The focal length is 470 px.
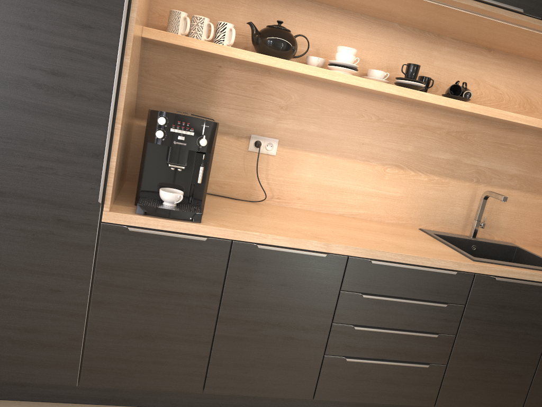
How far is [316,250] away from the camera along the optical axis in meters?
1.94

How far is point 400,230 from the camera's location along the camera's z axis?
2507 mm

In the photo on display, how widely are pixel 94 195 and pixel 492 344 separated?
1910 millimetres

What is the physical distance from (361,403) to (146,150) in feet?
5.01

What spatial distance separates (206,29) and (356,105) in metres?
0.86

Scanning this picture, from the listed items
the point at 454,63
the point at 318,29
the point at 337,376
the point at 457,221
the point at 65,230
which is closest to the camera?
the point at 65,230

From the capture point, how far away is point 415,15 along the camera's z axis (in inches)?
84.2

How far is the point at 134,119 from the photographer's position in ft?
7.36

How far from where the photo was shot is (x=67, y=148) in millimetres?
1660

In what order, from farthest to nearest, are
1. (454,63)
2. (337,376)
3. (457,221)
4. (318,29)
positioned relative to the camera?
(457,221) > (454,63) > (318,29) > (337,376)

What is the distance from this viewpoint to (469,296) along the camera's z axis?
2.14m

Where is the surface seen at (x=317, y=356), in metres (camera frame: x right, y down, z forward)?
(0.21, 0.67, 2.06)

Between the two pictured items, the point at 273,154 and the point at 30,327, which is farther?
the point at 273,154

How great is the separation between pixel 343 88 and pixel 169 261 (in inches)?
49.6

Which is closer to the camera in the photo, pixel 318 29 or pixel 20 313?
pixel 20 313

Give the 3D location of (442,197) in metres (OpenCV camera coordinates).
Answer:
(0.98, -0.03, 2.67)

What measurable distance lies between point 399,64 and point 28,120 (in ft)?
5.78

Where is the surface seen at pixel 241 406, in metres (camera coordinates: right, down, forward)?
(-0.13, 0.91, 2.11)

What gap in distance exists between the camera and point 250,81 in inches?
90.9

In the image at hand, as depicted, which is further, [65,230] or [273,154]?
[273,154]

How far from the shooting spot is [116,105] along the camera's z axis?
1.68 meters

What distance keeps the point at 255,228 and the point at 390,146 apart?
101 cm

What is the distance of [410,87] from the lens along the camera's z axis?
2256 millimetres
